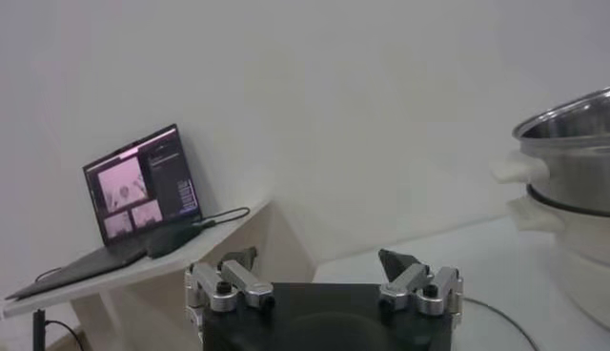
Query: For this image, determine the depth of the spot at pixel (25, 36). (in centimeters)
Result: About 99.4 centimeters.
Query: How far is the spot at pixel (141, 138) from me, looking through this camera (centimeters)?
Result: About 89.6 centimeters.
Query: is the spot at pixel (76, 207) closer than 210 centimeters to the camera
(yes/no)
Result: Yes.
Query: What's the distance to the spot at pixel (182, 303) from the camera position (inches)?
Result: About 36.1 inches.
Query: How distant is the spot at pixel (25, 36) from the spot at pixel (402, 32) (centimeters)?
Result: About 115.6 centimeters.
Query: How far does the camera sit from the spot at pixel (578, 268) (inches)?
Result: About 12.5 inches.
